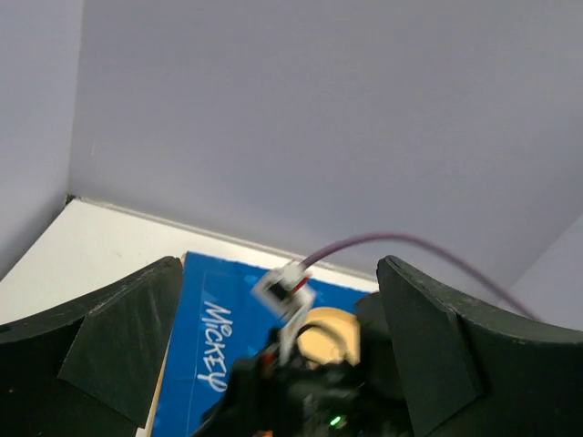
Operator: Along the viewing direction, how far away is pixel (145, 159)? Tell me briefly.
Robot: Its depth is about 74cm.
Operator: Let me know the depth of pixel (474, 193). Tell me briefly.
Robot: I'd say 85cm.
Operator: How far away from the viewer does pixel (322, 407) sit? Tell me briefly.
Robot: Pixel (322, 407) sits about 26cm away.
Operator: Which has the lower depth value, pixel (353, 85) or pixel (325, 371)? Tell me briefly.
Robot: Pixel (325, 371) is nearer.
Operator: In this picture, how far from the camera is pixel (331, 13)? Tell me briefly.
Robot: About 62cm.
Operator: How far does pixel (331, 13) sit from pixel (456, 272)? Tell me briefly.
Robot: Roughly 74cm.
